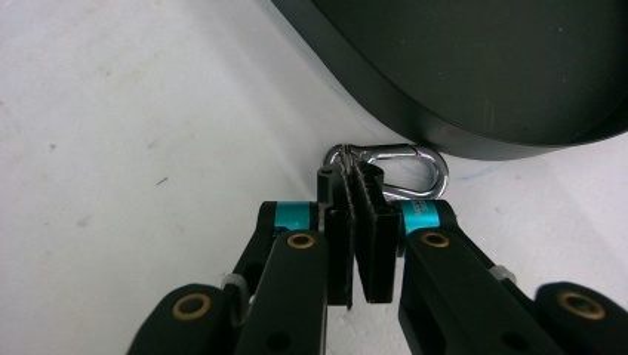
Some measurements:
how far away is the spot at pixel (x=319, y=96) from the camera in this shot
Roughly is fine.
13 cm.

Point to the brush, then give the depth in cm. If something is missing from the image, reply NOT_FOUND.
NOT_FOUND

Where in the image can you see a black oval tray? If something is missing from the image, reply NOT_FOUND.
(x=474, y=82)

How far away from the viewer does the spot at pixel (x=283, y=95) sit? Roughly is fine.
13 cm.

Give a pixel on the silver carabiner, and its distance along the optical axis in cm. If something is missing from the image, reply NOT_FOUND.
(x=403, y=172), 13 cm

